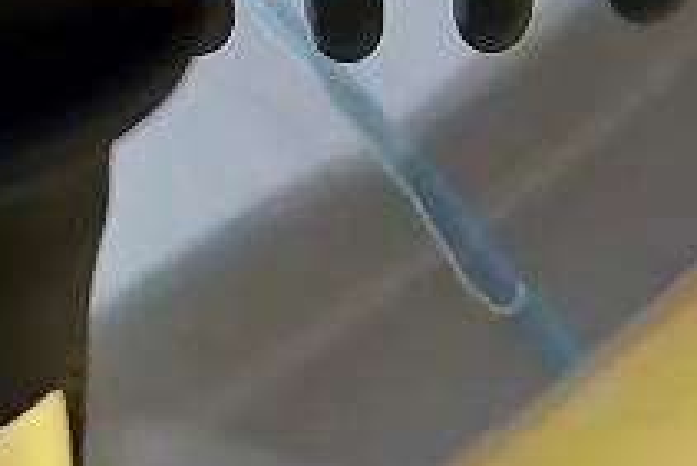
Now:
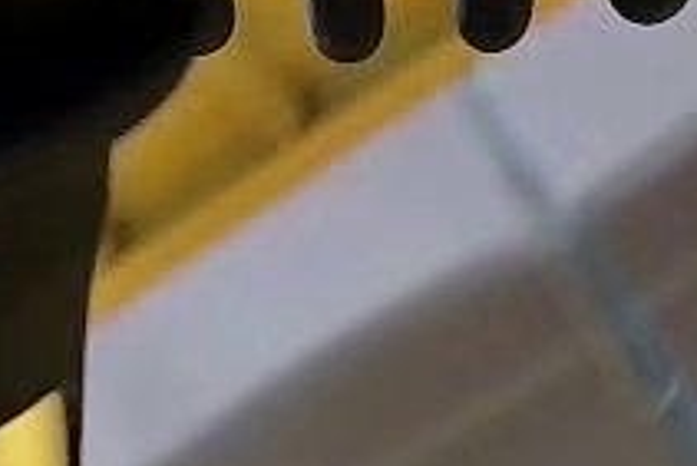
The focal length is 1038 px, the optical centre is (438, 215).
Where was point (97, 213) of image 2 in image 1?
on the gripper
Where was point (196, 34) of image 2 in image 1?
on the gripper
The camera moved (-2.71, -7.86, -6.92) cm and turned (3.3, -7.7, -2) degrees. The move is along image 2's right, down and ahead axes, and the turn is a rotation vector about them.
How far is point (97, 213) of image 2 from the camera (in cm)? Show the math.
In image 1: it moves with the camera, so can't triangulate
Depth ≈ 7.3 cm
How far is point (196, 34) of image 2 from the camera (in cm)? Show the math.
In image 1: it moves with the camera, so can't triangulate
Depth ≈ 7.2 cm
